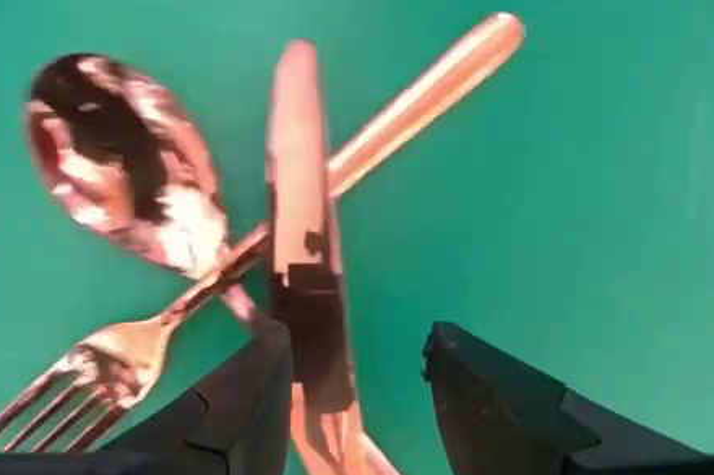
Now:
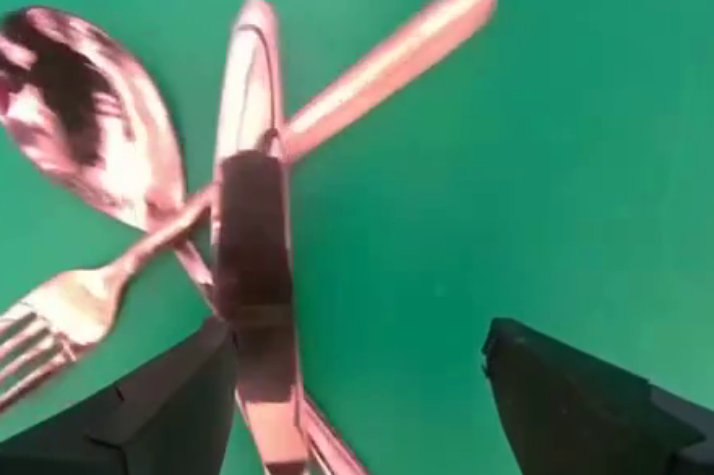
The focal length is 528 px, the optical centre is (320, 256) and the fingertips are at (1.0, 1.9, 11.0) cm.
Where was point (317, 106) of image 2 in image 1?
[358, 141]
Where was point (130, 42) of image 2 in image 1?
[173, 87]
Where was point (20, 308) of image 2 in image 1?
[65, 363]
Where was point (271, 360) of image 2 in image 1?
[332, 383]
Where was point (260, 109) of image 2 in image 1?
[306, 146]
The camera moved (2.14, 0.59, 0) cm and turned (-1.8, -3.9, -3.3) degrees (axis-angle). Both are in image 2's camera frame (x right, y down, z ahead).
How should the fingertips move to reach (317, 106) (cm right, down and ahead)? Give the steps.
Match in image 1: (358, 141)
Lens distortion: small
Without the rotation = (358, 141) rotated by (1.8, 3.9, 3.3) degrees = (402, 126)
Disparity in x = 402 - 317 = 85 px
Pixels from centre = 402 - 320 = 82 px
Depth = (focal length · move right - pixels from centre · move ahead) / disparity = (528 · 2.14 - 82 · 0) / 85 = (1129.92 - 0) / 85 = 1129.92 / 85 = 13.3 cm
Right of the camera = (x - centre x) · depth / focal length = (317 - 320) · 13.3 / 528 = -0.1 cm
Down from the camera = (y - centre y) · depth / focal length = (106 - 256) · 13.3 / 528 = -3.8 cm
From the fingertips = (right, down, depth) - fingertips = (-0.1, -3.8, 13.3) - (1.0, 1.9, 11.0) = (-1.1, -5.7, 2.3) cm
Between the fingers? no
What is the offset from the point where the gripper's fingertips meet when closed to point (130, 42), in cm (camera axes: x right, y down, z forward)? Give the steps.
Match in image 1: (173, 87)
Lens distortion: small
Without the rotation = (173, 87) rotated by (1.8, 3.9, 3.3) degrees = (220, 64)
Disparity in x = 220 - 130 = 90 px
Pixels from centre = 220 - 320 = -100 px
Depth = (focal length · move right - pixels from centre · move ahead) / disparity = (528 · 2.14 - (-100) · 0) / 90 = (1129.92 - 0) / 90 = 1129.92 / 90 = 12.6 cm
Right of the camera = (x - centre x) · depth / focal length = (130 - 320) · 12.6 / 528 = -4.5 cm
Down from the camera = (y - centre y) · depth / focal length = (42 - 256) · 12.6 / 528 = -5.1 cm
From the fingertips = (right, down, depth) - fingertips = (-4.5, -5.1, 12.6) - (1.0, 1.9, 11.0) = (-5.5, -7.0, 1.6) cm
Between the fingers? no
